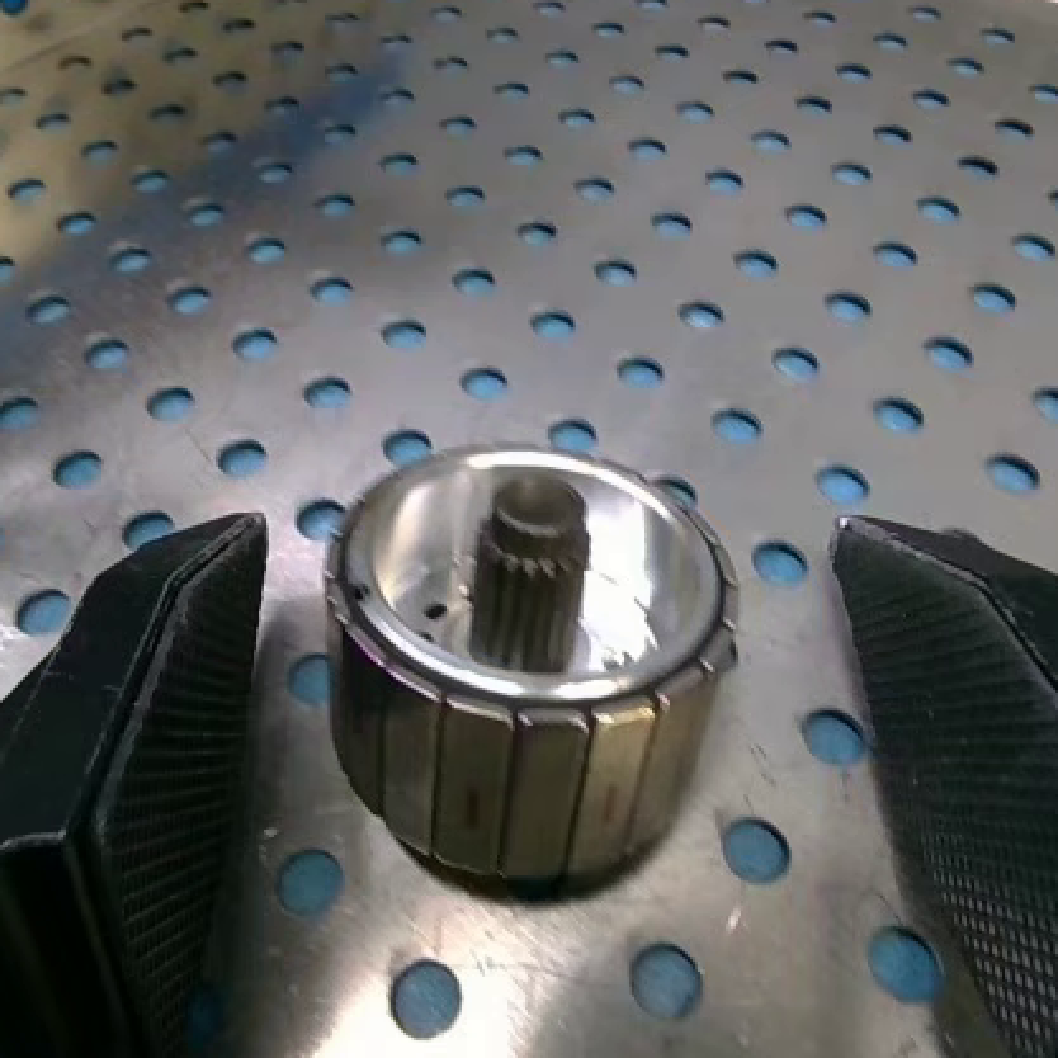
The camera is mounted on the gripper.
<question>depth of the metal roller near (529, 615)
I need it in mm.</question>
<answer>Looks like 83 mm.</answer>
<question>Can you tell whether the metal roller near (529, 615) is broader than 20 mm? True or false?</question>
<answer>true</answer>
